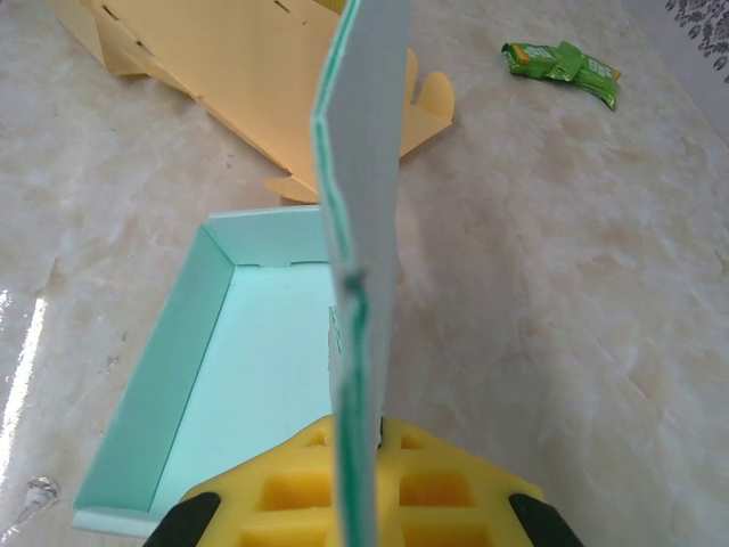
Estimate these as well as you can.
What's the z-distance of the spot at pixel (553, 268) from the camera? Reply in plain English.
The distance from the camera to the spot at pixel (553, 268) comes out to 0.335 meters.
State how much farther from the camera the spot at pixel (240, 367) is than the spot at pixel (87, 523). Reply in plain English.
Along the depth axis, the spot at pixel (240, 367) lies beyond the spot at pixel (87, 523) by 0.070 meters.
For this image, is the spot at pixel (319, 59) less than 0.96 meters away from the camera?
yes
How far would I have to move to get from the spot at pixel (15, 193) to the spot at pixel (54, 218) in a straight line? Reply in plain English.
distance from the spot at pixel (15, 193) to the spot at pixel (54, 218) is roughly 0.029 meters
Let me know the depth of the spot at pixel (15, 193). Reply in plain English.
Measured from the camera, the spot at pixel (15, 193) is 0.264 meters away.
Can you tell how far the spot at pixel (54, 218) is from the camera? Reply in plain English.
The spot at pixel (54, 218) lies at roughly 0.262 meters from the camera.
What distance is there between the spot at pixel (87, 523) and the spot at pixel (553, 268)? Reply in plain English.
The spot at pixel (87, 523) and the spot at pixel (553, 268) are 0.313 meters apart.
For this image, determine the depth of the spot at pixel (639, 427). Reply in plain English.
The range from the camera to the spot at pixel (639, 427) is 0.281 meters.
